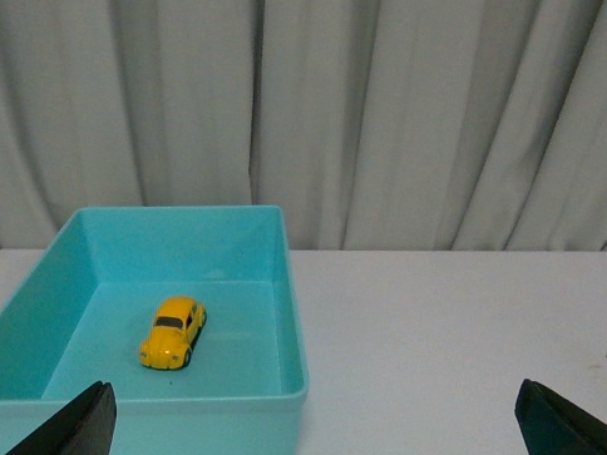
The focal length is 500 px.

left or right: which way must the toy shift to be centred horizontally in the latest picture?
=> Right
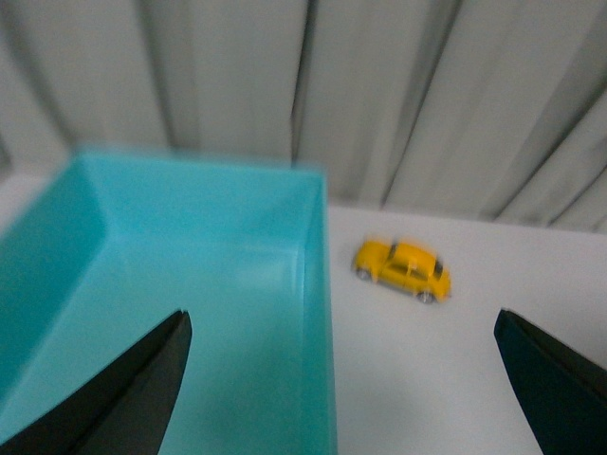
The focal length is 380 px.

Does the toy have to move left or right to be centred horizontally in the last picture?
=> Left
